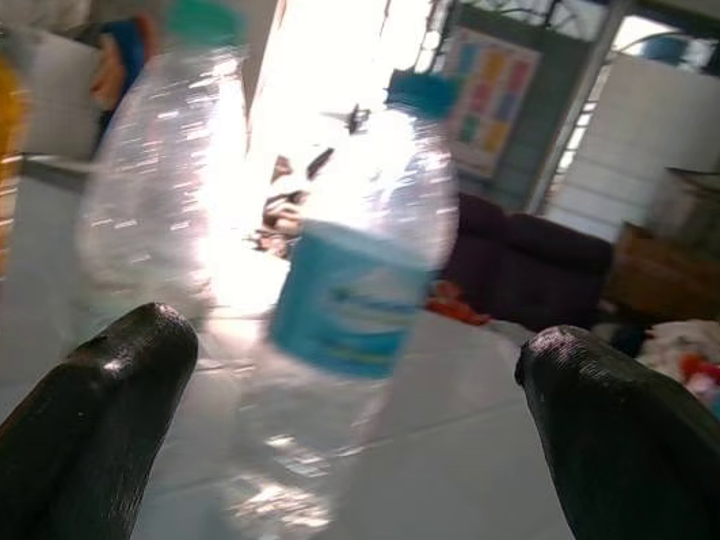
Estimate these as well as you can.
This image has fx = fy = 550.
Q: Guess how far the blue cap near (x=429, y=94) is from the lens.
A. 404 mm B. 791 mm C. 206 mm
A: C
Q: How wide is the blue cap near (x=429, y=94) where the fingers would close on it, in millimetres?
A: 13 mm
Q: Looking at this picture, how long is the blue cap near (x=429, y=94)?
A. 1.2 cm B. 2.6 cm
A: B
